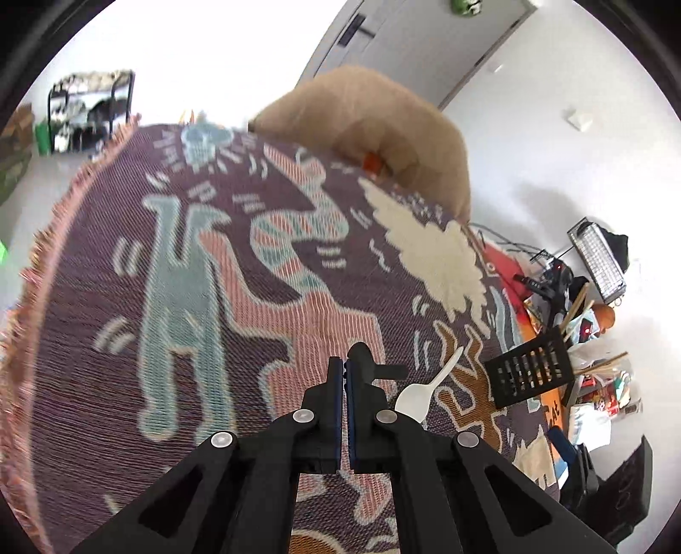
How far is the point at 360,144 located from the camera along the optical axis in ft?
1.763

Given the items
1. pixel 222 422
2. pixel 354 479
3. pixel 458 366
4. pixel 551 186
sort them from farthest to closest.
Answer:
pixel 551 186, pixel 458 366, pixel 354 479, pixel 222 422

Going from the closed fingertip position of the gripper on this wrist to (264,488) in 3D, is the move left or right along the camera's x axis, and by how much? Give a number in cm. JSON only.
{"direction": "left", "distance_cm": 1.9}

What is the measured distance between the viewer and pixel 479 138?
107.3 centimetres

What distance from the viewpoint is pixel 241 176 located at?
277mm

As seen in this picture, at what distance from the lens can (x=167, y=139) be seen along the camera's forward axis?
0.246 metres

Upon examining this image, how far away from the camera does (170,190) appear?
0.216 metres

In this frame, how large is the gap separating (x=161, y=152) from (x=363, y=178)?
0.319m

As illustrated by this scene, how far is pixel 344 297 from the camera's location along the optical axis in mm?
260

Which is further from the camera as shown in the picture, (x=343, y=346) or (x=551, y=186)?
(x=551, y=186)

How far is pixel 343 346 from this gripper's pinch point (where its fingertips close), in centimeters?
10.1

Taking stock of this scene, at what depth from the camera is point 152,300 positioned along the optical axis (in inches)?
6.44

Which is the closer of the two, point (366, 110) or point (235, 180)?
point (235, 180)

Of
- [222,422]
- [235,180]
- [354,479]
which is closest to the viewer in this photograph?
[222,422]

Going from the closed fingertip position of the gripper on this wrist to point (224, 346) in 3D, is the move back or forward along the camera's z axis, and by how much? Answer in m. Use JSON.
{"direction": "forward", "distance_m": 0.049}

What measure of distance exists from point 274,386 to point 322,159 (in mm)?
353

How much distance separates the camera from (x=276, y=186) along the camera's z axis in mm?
297

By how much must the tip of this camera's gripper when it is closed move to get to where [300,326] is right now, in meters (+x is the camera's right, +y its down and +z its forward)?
(-0.036, -0.010, 0.089)

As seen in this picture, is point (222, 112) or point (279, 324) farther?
point (222, 112)

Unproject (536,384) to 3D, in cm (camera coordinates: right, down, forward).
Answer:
(24.7, 11.1, 25.3)

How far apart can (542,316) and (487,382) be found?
0.382m

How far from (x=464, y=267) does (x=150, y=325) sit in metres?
0.458

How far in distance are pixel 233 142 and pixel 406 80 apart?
1467mm

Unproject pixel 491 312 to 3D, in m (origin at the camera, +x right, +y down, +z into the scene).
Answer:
(0.261, 0.027, 0.407)

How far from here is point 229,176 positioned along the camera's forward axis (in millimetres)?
268

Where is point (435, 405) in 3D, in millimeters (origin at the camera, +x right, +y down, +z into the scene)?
(98, 115, 247)

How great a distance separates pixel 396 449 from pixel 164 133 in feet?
1.387
